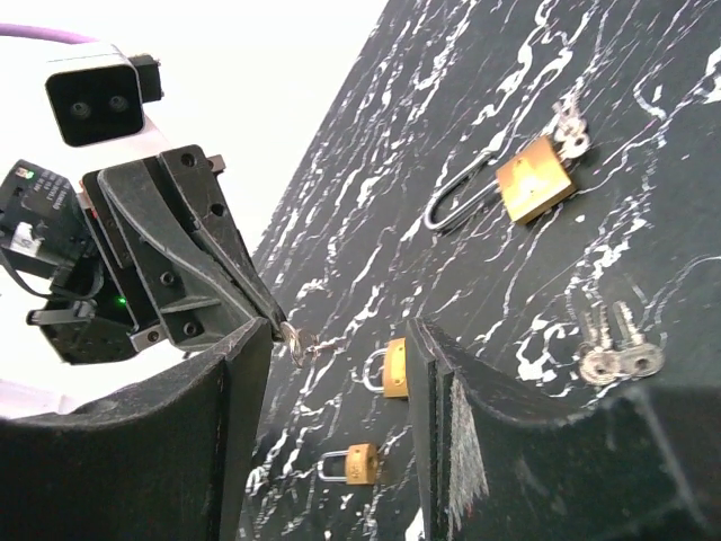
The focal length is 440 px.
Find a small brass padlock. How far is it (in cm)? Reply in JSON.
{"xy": [534, 183], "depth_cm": 30.6}
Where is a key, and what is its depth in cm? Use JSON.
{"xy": [599, 366], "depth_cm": 24.0}
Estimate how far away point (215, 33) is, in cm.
65.2
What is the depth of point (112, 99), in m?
0.222
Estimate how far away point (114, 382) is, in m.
0.813
